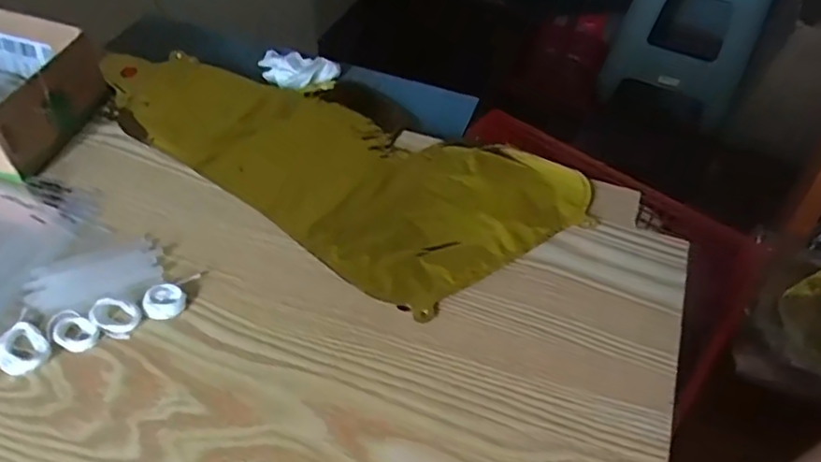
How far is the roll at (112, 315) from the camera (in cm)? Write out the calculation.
Edge pixels: (95, 301), (134, 329)
Real size ≈ 3.2 cm
Size in pixels = √((134 - 95)² + (329 - 301)²) = 48 px
Focal length ≈ 610 px
Distance = focal length × real size / size in pixels = 610 × 3.2 / 48 = 40.7 cm
